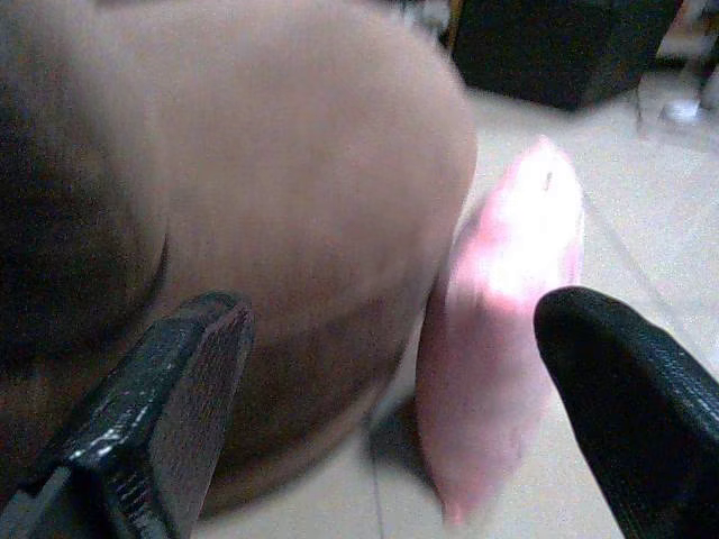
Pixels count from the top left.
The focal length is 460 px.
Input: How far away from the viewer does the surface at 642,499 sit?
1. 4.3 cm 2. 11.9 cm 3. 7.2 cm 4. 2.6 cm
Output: 3
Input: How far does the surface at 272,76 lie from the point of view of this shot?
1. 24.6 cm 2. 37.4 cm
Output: 2
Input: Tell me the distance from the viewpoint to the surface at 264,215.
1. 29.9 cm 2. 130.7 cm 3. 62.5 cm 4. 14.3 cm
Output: 1
